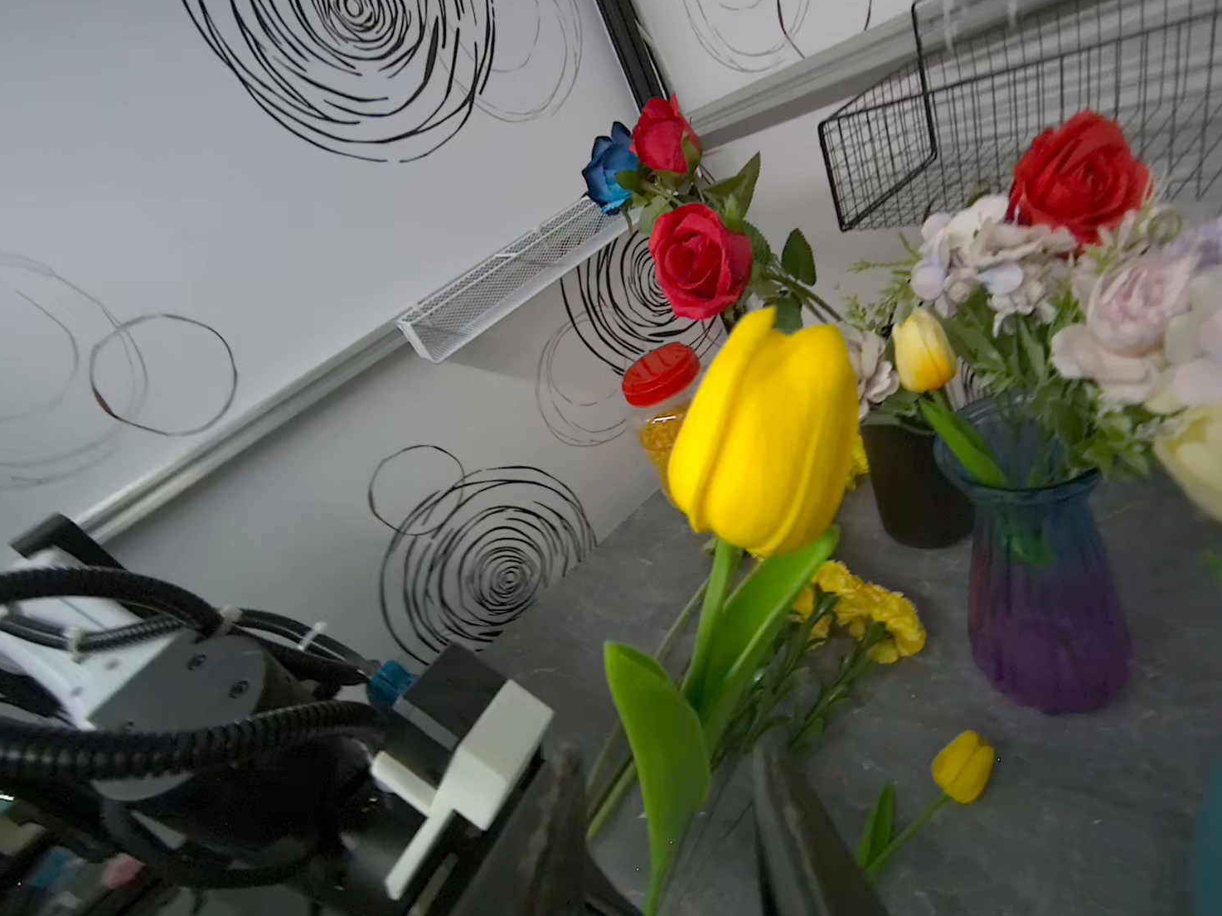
Q: Because of the leaf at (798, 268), which side of the frame is the safe lane, right or left?
A: Left.
Q: If this photo were printed across a two-page spread, which page would the leaf be on, left or right?
A: Right.
Q: If a ripple spread out evenly in all directions from the camera, which object would it pass second, the leaf or the bloom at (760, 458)?
A: The leaf.
